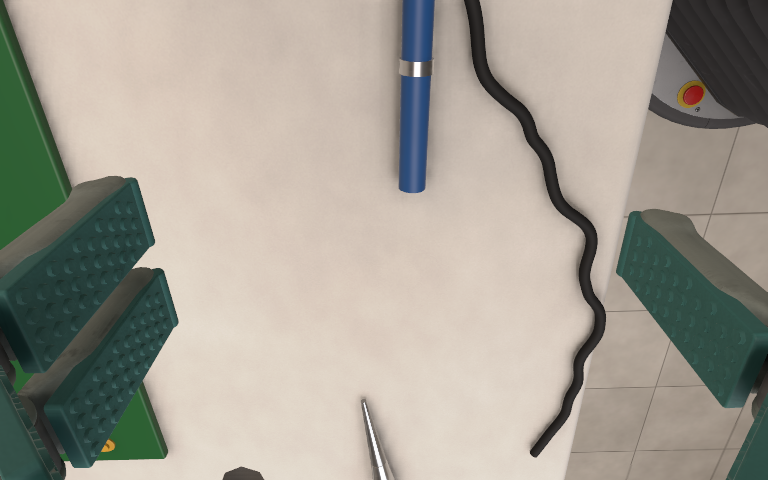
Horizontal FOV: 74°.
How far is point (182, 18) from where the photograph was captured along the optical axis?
358 mm

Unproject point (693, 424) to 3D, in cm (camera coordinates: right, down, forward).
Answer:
(101.1, 60.2, 165.9)

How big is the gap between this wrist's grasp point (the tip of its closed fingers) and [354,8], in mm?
278

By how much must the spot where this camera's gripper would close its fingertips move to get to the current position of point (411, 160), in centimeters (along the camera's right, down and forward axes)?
(2.0, -6.3, 25.5)

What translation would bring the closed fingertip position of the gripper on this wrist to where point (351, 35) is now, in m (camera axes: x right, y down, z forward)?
(-0.025, -0.149, 0.232)

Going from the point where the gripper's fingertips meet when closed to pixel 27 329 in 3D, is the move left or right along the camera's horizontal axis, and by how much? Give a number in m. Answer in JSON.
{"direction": "left", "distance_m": 0.062}

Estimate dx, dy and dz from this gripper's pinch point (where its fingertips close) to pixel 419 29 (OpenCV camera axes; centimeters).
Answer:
(2.2, -14.3, 20.7)

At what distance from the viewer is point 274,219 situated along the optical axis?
43.8 centimetres

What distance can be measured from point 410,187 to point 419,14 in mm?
125

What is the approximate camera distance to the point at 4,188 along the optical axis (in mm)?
409

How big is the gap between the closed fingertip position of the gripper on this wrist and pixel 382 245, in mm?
318

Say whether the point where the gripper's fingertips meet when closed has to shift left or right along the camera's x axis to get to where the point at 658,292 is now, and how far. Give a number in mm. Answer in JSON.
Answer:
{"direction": "right", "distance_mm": 60}

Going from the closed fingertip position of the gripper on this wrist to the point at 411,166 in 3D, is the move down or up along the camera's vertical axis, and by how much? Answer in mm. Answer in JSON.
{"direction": "up", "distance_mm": 59}

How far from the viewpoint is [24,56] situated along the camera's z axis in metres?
0.371

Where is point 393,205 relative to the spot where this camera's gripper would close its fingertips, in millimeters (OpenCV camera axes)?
(7, -31, 299)

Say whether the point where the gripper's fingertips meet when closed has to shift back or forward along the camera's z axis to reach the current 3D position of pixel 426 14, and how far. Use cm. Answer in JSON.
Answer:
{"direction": "forward", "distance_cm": 20.4}

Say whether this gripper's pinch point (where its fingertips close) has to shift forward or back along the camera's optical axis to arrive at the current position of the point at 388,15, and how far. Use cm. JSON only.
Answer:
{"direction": "forward", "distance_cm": 22.5}

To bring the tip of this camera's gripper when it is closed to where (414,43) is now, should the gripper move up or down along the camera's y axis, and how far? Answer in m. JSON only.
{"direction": "up", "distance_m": 0.135}
